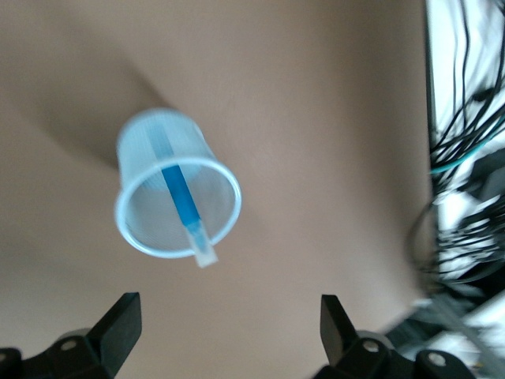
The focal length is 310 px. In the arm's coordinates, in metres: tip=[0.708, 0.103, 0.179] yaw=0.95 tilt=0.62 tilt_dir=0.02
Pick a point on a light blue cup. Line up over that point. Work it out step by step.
Light blue cup: at (175, 198)
Spot straight below the gripper: (190, 204)
Error right in the picture: about -0.009 m
Error up in the picture: about 0.004 m
Picture right, in the arm's axes = (cos(yaw), sin(yaw)) = (cos(0.95), sin(0.95)) = (0.582, 0.813)
Picture up, in the arm's axes = (-sin(yaw), cos(yaw)) = (-0.813, 0.582)
Move = error right * picture right + error up * picture up = -0.009 * (0.582, 0.813) + 0.004 * (-0.813, 0.582) = (-0.008, -0.005) m
New position = tip + move = (0.708, 0.103) + (-0.008, -0.005) = (0.700, 0.098) m
Distance to move = sqrt((-0.008)^2 + (-0.005)^2) = 0.009 m
Already lined up (within 0.02 m)? 0.009 < 0.02, so yes
